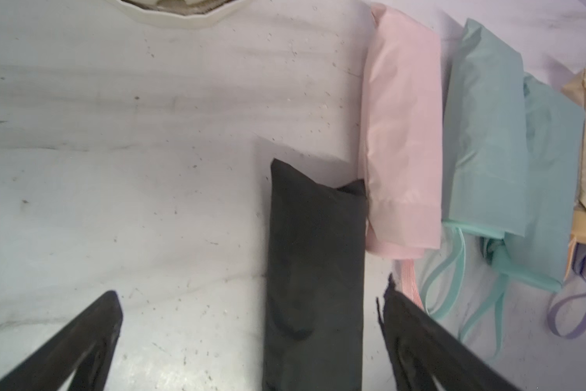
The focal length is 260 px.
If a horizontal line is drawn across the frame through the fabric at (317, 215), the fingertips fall below it.
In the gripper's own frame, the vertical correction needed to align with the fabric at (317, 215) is 0.022 metres down.
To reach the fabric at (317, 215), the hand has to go right.
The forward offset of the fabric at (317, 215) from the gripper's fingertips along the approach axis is 0.076 metres.
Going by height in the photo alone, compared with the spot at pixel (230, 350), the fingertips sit higher.
